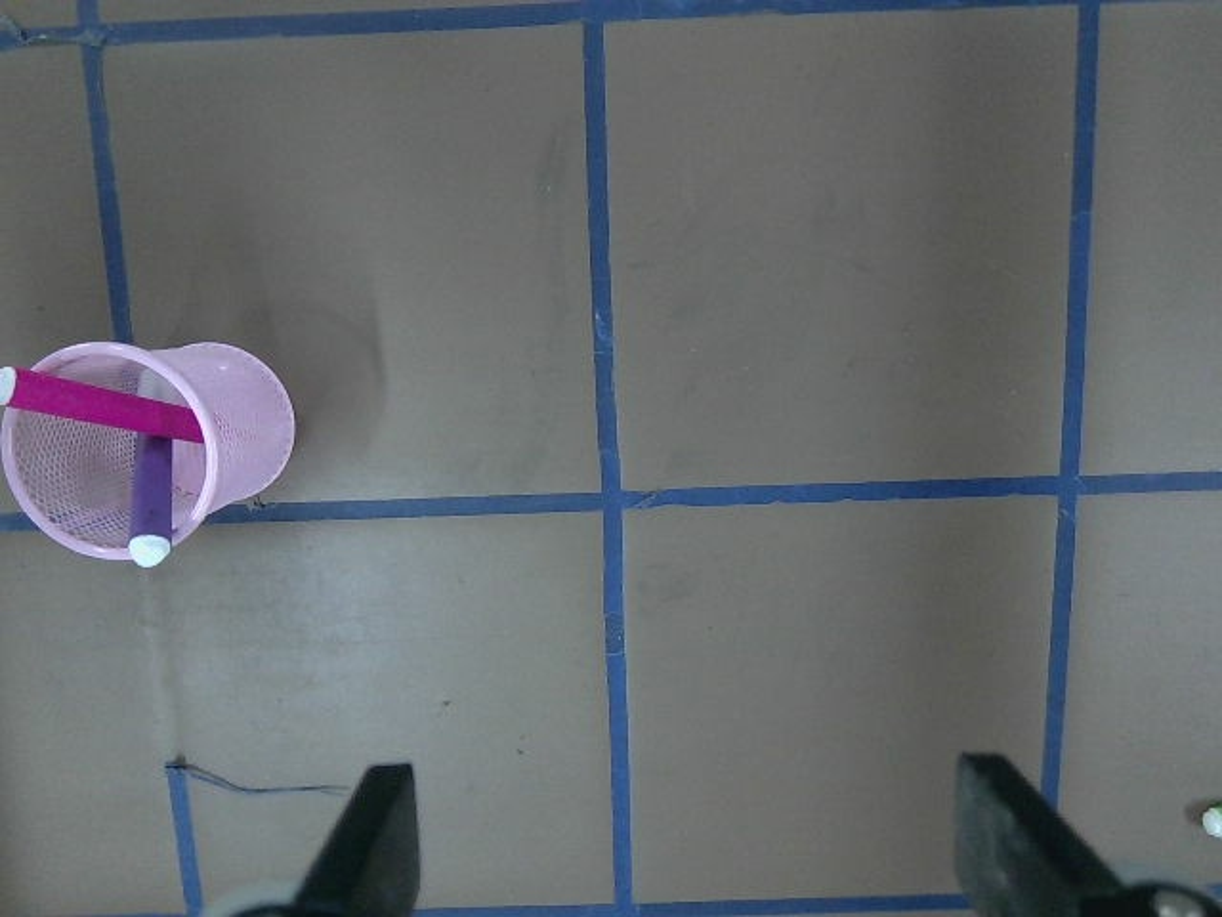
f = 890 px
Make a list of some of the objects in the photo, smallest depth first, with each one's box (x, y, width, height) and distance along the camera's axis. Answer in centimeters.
magenta marker: [0, 367, 202, 76], 32.5 cm
small white object: [128, 535, 44, 34], 35.3 cm
purple marker: [128, 371, 46, 196], 36.7 cm
pink mesh cup: [0, 342, 294, 218], 39.5 cm

